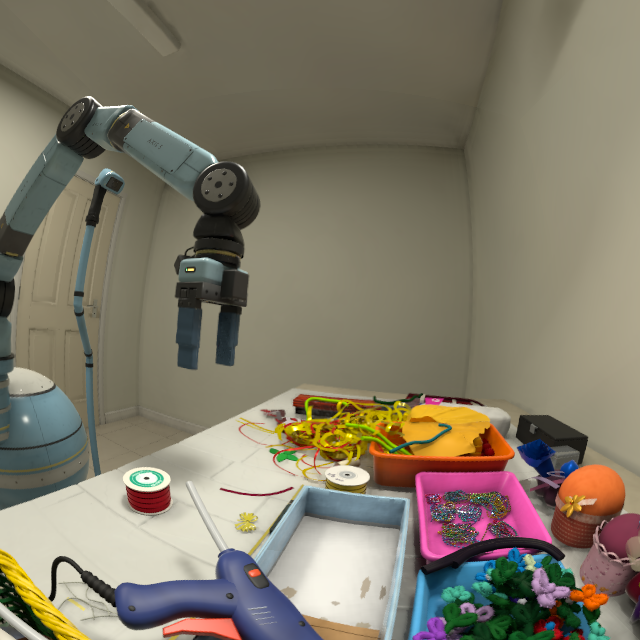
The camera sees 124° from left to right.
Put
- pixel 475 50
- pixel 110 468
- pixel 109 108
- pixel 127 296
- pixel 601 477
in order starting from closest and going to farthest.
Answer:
pixel 601 477, pixel 109 108, pixel 475 50, pixel 110 468, pixel 127 296

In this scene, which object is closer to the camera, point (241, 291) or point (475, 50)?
point (241, 291)

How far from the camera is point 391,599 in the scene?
13.9 centimetres

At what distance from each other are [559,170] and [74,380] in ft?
10.11

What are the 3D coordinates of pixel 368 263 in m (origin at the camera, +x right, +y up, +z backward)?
(0.338, 0.394, -2.016)

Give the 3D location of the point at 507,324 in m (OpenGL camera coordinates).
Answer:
(0.872, -0.021, -1.185)

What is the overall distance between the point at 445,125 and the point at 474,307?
131.4 cm

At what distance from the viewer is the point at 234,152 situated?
2271 millimetres

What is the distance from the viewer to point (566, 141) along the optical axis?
1.852 feet

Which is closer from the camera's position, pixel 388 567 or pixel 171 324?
pixel 388 567

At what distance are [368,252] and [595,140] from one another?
1.64 m

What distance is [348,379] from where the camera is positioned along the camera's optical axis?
2001 mm

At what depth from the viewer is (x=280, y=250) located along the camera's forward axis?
7.141 feet

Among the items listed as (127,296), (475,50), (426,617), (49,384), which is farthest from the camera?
(127,296)

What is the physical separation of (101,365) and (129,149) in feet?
7.71

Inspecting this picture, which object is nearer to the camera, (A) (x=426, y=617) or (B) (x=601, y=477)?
(A) (x=426, y=617)

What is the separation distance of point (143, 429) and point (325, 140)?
9.376 feet

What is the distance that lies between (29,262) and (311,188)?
2.19m

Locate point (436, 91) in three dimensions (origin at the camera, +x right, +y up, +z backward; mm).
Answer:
(720, 1412, -1343)

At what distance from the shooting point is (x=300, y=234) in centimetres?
214.7

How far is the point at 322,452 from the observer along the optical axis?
1.690ft

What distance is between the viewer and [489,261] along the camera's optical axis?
1477mm

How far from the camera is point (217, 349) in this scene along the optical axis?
0.41m
